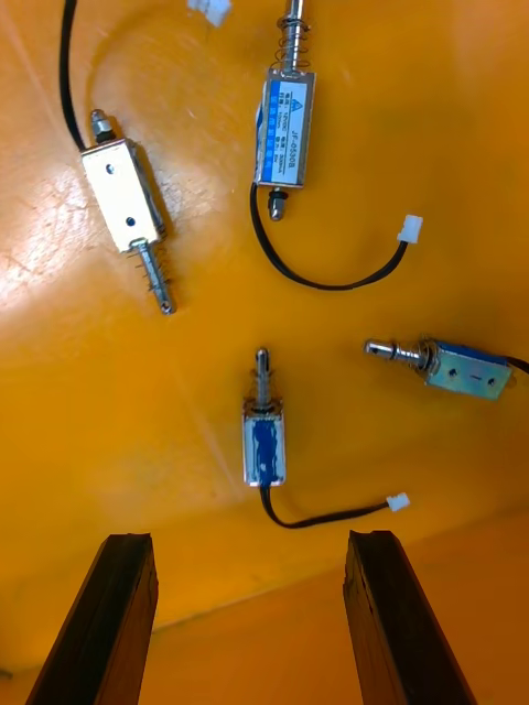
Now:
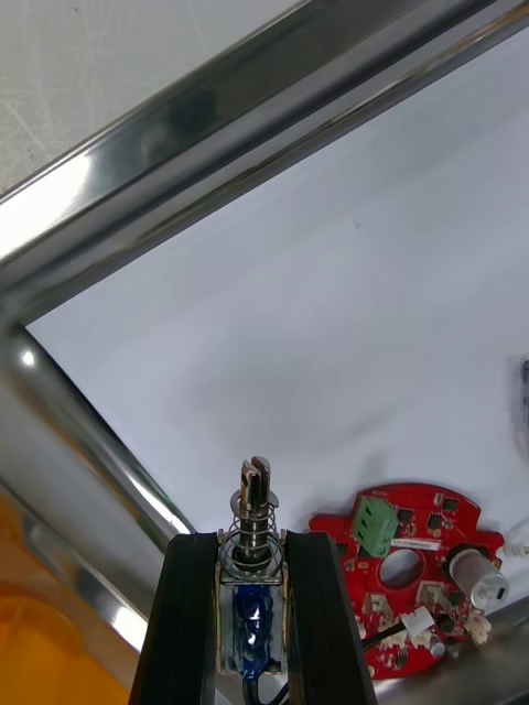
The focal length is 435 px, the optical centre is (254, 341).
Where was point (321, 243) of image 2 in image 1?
out of view
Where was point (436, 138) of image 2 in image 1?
out of view
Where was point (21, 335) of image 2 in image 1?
out of view
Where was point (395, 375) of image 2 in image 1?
out of view
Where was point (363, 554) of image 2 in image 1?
out of view
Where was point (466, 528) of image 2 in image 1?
out of view
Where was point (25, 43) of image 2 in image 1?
out of view
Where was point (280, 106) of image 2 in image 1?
out of view
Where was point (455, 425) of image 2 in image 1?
out of view
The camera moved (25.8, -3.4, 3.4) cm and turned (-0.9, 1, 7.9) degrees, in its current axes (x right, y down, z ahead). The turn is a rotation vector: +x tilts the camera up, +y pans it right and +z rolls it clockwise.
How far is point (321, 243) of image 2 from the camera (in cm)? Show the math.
In image 1: out of view, so can't triangulate
Depth ≈ 13.1 cm
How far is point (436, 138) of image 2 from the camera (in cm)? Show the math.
In image 1: out of view, so can't triangulate
Depth ≈ 12.4 cm
